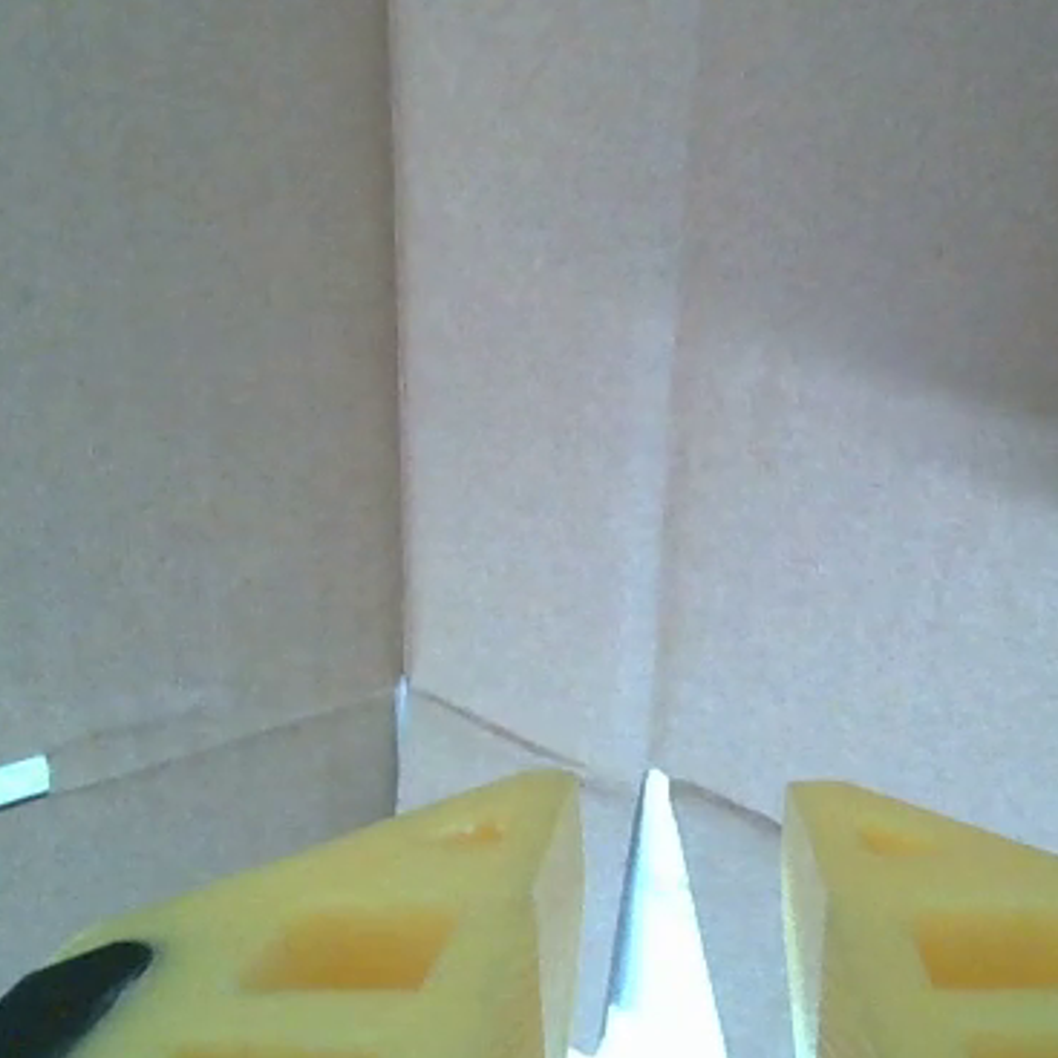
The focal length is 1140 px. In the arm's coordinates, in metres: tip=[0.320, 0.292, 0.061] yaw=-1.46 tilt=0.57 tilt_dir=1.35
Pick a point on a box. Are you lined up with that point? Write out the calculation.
Box: pixel (949, 180)
Spot straight below the gripper: (903, 607)
Gap right in the picture: about 0.004 m
Gap up in the picture: about 0.050 m
Picture right, in the arm's axes = (cos(yaw), sin(yaw)) = (cos(-1.46), sin(-1.46)) = (0.111, -0.994)
Picture up, in the arm's axes = (-sin(yaw), cos(yaw)) = (0.994, 0.111)
Move = gap right * picture right + gap up * picture up = 0.004 * (0.111, -0.994) + 0.050 * (0.994, 0.111) = (0.050, 0.002) m
New position = tip + move = (0.320, 0.292) + (0.050, 0.002) = (0.370, 0.294) m
Distance to move = sqrt(0.050^2 + 0.002^2) = 0.050 m
Lined up (within 0.02 m)? 0.050 >= 0.02, so no
